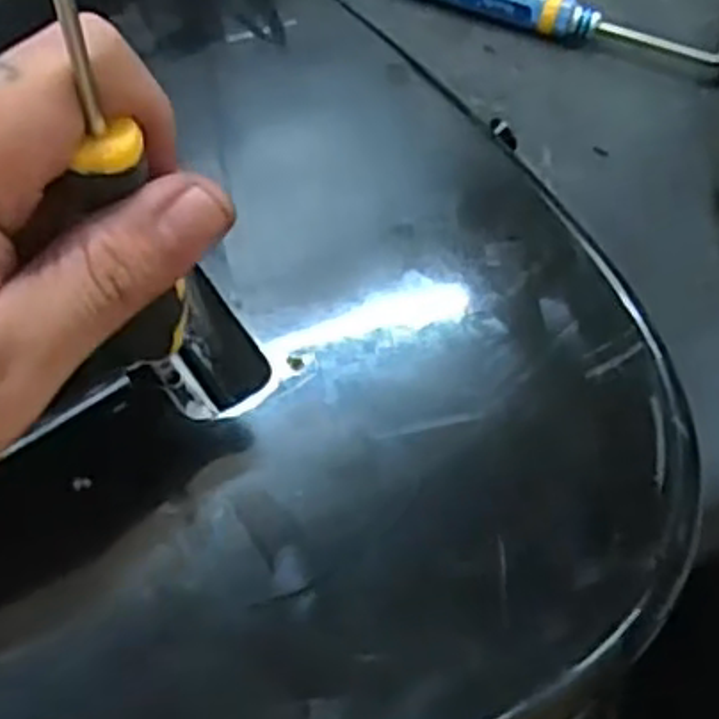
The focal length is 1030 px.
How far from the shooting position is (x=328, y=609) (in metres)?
0.249

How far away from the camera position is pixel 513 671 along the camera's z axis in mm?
246

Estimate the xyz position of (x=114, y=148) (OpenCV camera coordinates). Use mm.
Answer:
(-53, -45, 219)

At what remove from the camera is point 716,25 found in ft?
1.443

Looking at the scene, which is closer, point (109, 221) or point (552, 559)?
point (109, 221)

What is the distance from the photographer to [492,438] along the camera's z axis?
0.275 metres

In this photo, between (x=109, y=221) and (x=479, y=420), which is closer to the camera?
(x=109, y=221)

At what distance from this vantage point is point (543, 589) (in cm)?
25.5

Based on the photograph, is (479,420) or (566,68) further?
(566,68)

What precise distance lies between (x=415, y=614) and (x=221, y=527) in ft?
0.174

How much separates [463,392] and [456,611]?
60 millimetres

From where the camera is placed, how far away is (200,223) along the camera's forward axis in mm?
230

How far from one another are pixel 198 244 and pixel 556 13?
25.6cm

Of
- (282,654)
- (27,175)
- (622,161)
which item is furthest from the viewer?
(622,161)

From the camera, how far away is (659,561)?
0.260 meters

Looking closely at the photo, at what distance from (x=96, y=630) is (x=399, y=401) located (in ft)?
0.315

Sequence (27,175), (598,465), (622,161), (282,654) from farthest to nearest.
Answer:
(622,161) → (598,465) → (282,654) → (27,175)

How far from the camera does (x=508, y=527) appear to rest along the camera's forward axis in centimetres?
26.3

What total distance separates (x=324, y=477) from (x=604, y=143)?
8.42 inches

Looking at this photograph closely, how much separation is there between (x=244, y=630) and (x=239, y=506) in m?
0.032

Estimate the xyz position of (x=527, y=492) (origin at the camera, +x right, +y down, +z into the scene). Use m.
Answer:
(0.044, 0.034, 0.268)

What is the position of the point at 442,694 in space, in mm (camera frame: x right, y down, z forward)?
(19, 78, 242)

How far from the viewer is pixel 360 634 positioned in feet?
0.807
